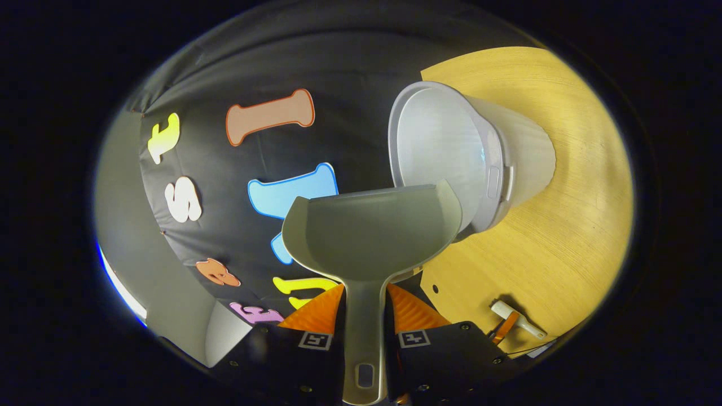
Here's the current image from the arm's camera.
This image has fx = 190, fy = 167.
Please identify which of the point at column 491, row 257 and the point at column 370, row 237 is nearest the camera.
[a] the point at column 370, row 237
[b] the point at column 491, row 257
[a] the point at column 370, row 237
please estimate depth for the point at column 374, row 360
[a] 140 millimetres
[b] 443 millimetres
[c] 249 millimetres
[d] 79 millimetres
[d] 79 millimetres
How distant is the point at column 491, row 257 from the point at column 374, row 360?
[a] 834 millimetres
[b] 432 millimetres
[b] 432 millimetres
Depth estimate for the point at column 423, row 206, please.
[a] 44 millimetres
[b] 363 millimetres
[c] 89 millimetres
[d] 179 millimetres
[d] 179 millimetres
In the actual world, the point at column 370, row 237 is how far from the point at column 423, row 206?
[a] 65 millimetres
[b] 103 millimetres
[a] 65 millimetres
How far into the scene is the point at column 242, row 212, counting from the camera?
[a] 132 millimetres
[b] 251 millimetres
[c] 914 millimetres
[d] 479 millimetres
[d] 479 millimetres
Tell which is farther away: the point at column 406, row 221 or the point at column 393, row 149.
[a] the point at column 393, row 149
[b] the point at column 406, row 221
[a] the point at column 393, row 149
